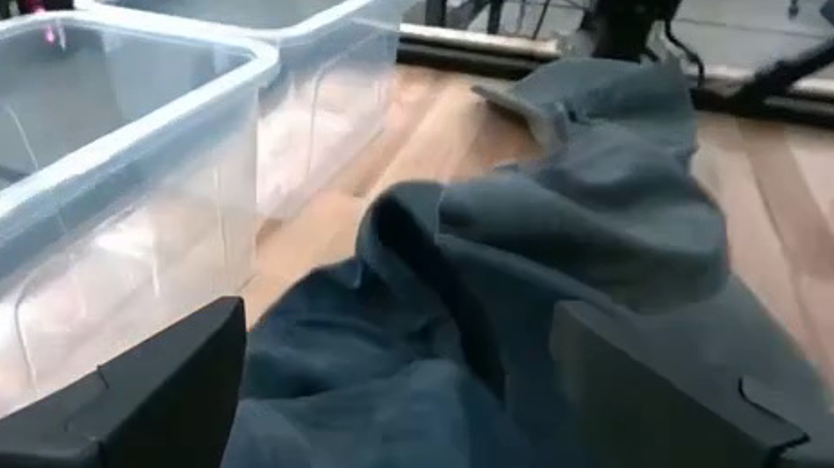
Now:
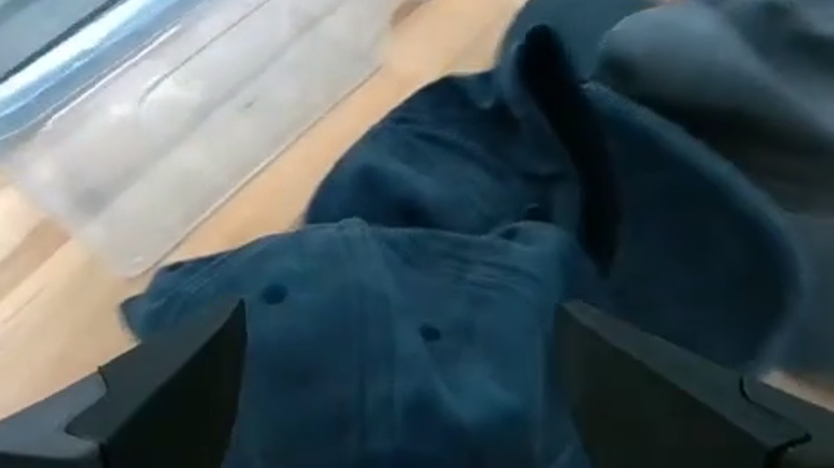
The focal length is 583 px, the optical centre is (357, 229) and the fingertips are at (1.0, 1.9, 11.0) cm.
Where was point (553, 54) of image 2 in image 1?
[402, 214]
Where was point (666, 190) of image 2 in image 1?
[528, 309]
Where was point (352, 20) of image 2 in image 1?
[218, 246]
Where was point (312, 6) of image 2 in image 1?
[178, 241]
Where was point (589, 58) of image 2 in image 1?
[432, 226]
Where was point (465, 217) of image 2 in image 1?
[359, 377]
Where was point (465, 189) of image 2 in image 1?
[353, 356]
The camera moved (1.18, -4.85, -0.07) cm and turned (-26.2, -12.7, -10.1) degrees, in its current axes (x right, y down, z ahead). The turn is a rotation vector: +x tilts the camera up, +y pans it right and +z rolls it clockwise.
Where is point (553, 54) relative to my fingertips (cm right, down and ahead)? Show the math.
In image 1: (402, 214)
Lens distortion: small
Without the rotation = (402, 214) rotated by (26.2, 12.7, 10.1) degrees = (582, -61)
Shift in y = -61 - 54 = -115 px
Pixels from centre = -61 - 229 = -290 px
Depth = (focal length * move down - pixels from centre * move ahead) / shift = (583 * (-4.85) - (-290) * (-0.07)) / (-115) = (-2827.55 - 20.3) / (-115) = -2847.85 / (-115) = 24.8 cm
Right of the camera = (x - centre x) * depth / focal length = (553 - 357) * 24.8 / 583 = 8.3 cm
Down from the camera = (y - centre y) * depth / focal length = (54 - 229) * 24.8 / 583 = -7.4 cm
Offset = (right, down, depth) - fingertips = (8.3, -7.4, 24.8) - (1.0, 1.9, 11.0) = (7.3, -9.3, 13.8) cm
Between the fingers? no
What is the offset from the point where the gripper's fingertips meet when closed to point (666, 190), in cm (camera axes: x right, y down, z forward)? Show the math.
In image 1: (528, 309)
Lens distortion: small
Without the rotation = (528, 309) rotated by (26.2, 12.7, 10.1) degrees = (697, 77)
Shift in y = 77 - 190 = -113 px
Pixels from centre = 77 - 229 = -152 px
Depth = (focal length * move down - pixels from centre * move ahead) / shift = (583 * (-4.85) - (-152) * (-0.07)) / (-113) = (-2827.55 - 10.64) / (-113) = -2838.19 / (-113) = 25.1 cm
Right of the camera = (x - centre x) * depth / focal length = (666 - 357) * 25.1 / 583 = 13.3 cm
Down from the camera = (y - centre y) * depth / focal length = (190 - 229) * 25.1 / 583 = -1.7 cm
Offset = (right, down, depth) - fingertips = (13.3, -1.7, 25.1) - (1.0, 1.9, 11.0) = (12.3, -3.6, 14.1) cm
Between the fingers? no
